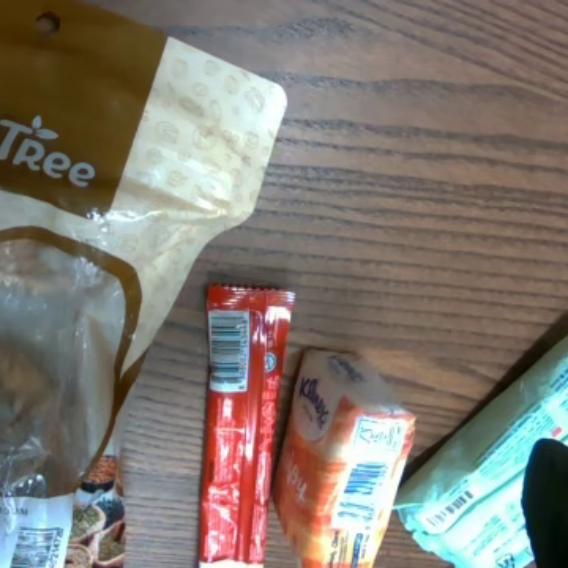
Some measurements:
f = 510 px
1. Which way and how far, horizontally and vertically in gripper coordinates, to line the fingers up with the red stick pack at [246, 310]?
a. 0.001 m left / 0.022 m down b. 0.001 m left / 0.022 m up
a.
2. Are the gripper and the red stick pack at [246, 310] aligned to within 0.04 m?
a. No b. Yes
b.
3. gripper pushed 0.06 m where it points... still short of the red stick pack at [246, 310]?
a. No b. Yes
b.
